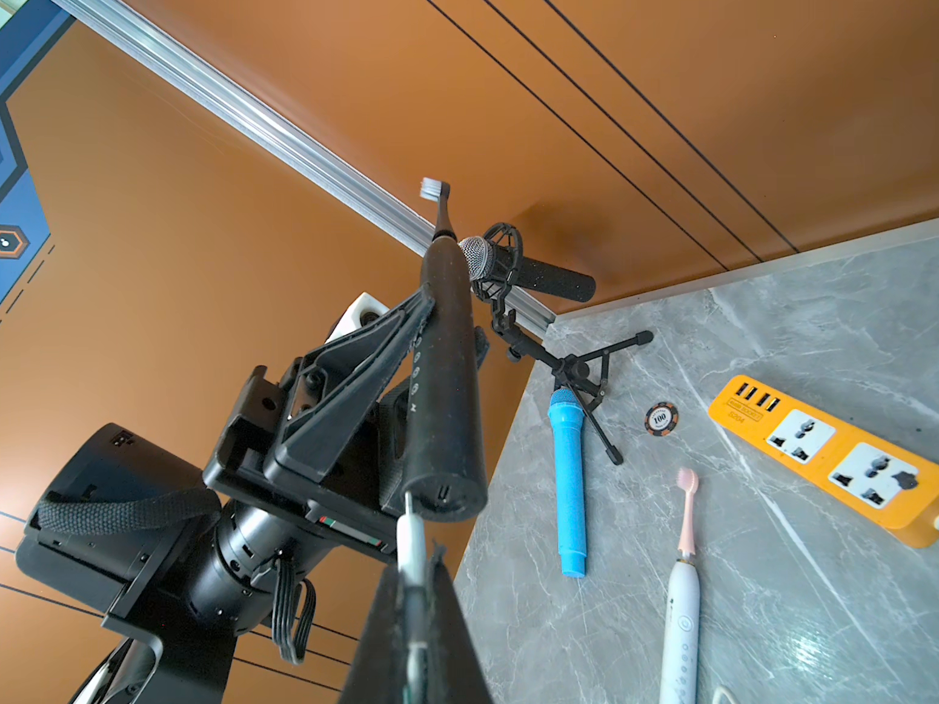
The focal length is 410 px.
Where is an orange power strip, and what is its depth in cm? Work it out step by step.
Position in the image: (835, 451)
Edges: (820, 488), (859, 428)
Apparent span = √((859 − 820)² + (488 − 428)²) = 72 px
Real span ≈ 5.0 cm
Distance = focal length × real span ÷ apparent span = 410 × 5.0 ÷ 72 = 28.5 cm
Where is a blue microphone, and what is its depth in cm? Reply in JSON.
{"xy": [569, 483], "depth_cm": 52.0}
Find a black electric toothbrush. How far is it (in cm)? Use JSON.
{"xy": [444, 391], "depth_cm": 12.8}
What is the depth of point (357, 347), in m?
0.179
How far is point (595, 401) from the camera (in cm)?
54.8
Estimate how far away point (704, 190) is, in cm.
43.8
